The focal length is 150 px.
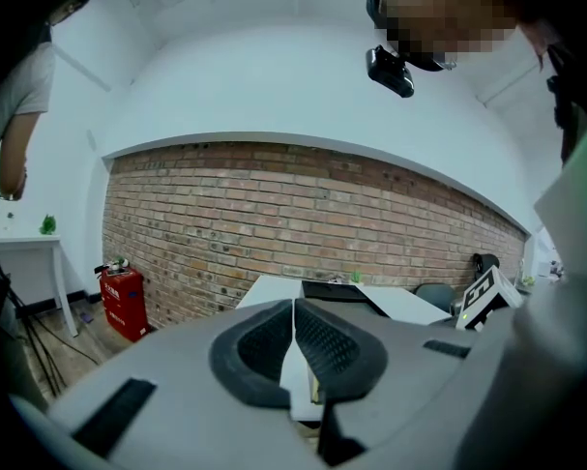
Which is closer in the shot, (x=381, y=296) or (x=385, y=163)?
(x=381, y=296)

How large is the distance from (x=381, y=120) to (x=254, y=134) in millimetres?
636

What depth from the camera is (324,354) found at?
7.4cm

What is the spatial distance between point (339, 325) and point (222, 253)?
76.8 cm

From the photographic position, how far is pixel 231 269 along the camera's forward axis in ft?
2.388

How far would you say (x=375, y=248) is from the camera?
27.89 inches

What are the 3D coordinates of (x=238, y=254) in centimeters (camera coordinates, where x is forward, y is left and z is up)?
(72.4, 28.4, -10.4)

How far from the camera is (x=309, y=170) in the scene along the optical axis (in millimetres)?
704

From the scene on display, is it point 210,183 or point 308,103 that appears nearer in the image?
point 308,103

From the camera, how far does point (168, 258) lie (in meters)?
0.737

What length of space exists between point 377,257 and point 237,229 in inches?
29.43

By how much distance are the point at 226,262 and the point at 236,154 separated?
59.5cm

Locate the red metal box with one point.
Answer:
(124, 298)

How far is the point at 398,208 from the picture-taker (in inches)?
27.52

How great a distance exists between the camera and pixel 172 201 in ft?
2.379

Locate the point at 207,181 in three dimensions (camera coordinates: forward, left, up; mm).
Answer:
(717, 483, 299)

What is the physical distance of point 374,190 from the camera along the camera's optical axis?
2.295 feet
